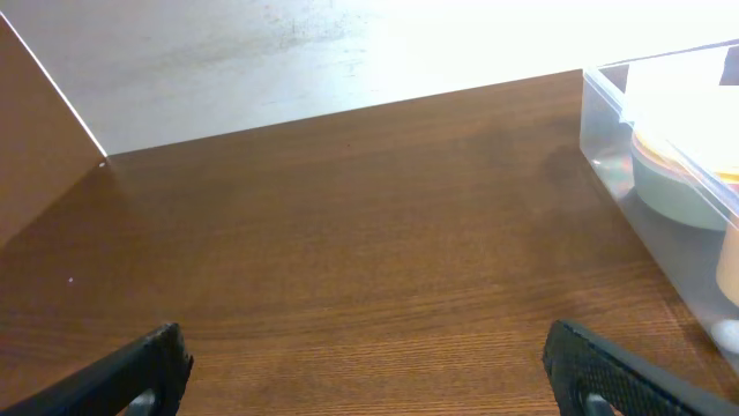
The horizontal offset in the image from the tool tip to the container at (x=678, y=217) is 8 in right.
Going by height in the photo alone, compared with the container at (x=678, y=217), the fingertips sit lower.
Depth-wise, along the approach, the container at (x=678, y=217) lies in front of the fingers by 5 in.
